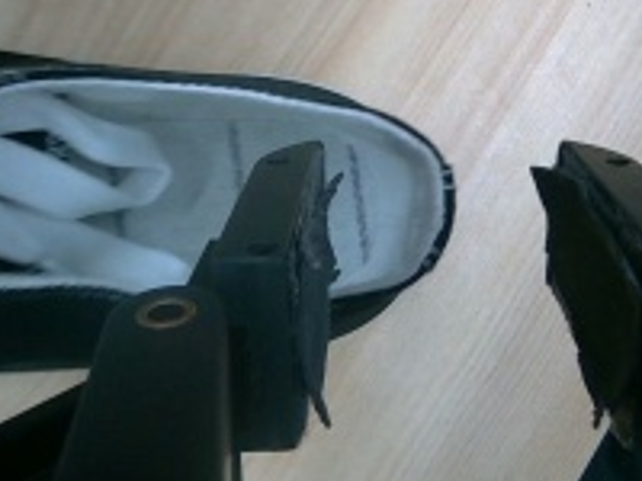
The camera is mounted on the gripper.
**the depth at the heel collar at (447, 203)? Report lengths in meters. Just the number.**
0.198

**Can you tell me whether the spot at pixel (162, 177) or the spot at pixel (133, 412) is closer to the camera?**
spot at pixel (133, 412)

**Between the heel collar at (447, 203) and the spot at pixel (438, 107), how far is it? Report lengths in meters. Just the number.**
0.029

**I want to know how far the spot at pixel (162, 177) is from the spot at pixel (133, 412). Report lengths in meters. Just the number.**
0.125

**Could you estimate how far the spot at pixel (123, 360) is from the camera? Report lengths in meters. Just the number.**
0.070

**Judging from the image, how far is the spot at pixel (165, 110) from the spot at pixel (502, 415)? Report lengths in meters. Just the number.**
0.132

